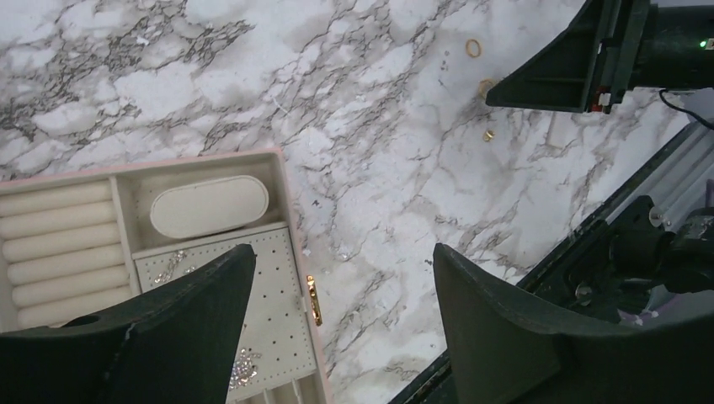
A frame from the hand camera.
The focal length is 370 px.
(1) If you ran np.fliplr on the photo, which side would the box @ column 114, row 193 appear on, left or right?
Solution: Right
(2) If the robot shifts sideways to the camera's right, does it go away from or toward the beige oval cushion @ column 211, row 206?
Solution: Away from
